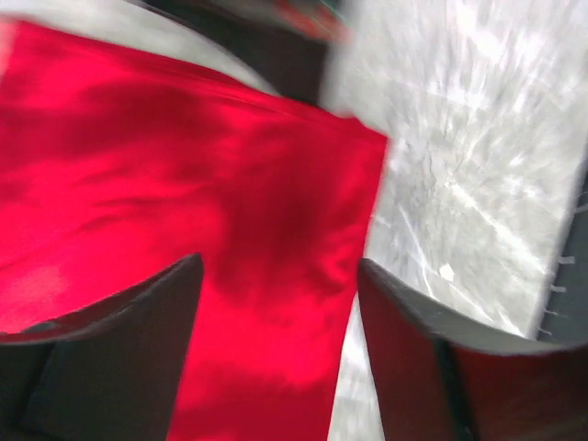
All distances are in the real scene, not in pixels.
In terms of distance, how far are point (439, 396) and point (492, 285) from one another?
0.208m

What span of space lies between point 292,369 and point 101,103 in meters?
0.203

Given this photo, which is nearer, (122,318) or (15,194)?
(122,318)

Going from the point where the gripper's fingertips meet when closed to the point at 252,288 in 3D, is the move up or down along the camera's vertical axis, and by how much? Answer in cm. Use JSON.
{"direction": "down", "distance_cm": 2.3}

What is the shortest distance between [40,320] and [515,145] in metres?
0.327

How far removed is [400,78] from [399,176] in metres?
0.065

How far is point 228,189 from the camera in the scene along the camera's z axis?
224 millimetres

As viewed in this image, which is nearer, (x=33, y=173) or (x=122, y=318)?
(x=122, y=318)

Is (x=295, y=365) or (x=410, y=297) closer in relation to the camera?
(x=410, y=297)

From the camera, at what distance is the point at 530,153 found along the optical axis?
246 mm

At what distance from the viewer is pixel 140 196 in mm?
220

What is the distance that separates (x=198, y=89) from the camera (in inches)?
8.82

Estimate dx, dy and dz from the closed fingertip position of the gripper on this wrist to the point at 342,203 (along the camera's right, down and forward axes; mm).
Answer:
(38, -30, 83)

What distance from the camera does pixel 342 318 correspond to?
0.232 metres

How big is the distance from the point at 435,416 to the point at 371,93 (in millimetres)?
208

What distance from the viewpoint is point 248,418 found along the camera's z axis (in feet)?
0.737

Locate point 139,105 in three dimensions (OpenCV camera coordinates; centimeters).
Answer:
(-9.4, -7.2, 22.0)

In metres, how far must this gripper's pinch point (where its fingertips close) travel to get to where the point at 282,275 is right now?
0.079

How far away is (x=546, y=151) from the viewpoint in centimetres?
24.7

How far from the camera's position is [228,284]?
224 millimetres

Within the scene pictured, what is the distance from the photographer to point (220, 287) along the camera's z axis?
0.224 meters

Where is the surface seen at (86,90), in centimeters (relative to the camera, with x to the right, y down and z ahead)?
(-12.5, -8.1, 21.7)

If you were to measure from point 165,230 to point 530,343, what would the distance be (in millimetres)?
198

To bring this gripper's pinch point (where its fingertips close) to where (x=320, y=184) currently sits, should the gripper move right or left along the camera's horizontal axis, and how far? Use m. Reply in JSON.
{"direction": "right", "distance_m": 0.023}

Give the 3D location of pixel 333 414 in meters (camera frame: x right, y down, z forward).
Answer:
(0.026, 0.125, 0.233)
